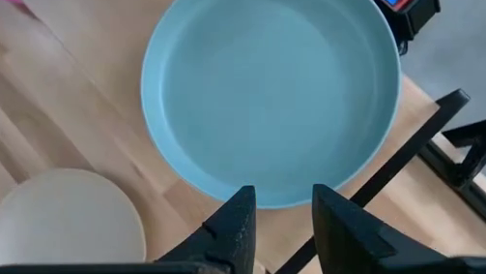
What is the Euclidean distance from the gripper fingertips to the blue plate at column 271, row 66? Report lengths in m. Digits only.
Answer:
0.166
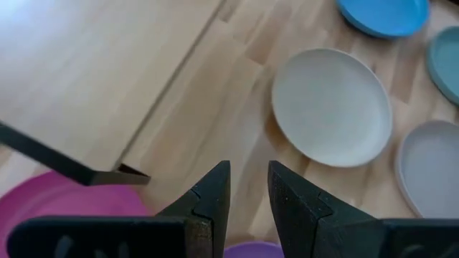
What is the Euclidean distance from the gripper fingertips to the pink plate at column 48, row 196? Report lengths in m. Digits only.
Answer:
0.305
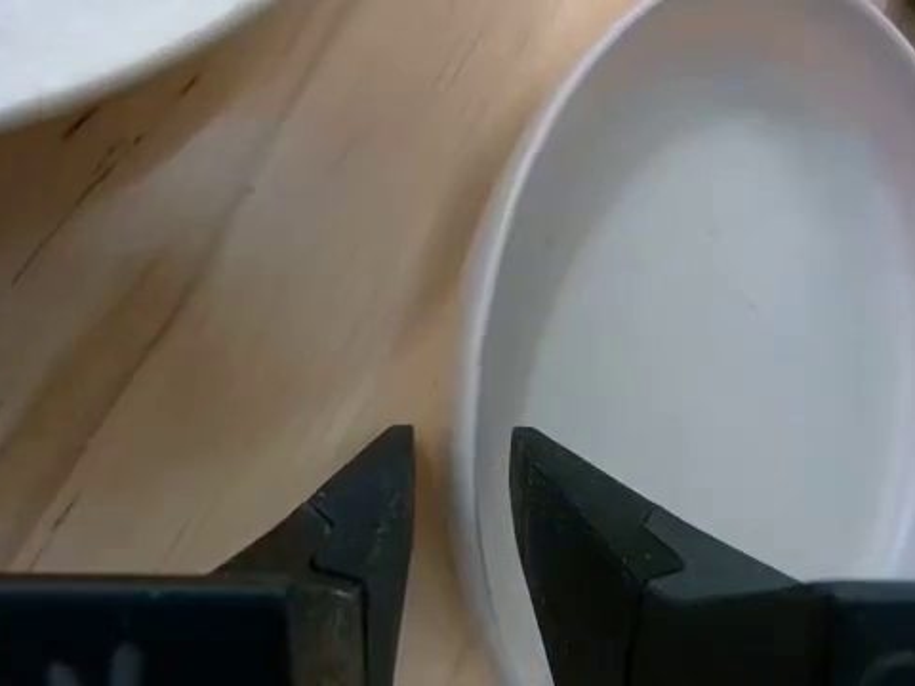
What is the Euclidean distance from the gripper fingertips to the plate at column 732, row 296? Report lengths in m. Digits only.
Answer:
0.086
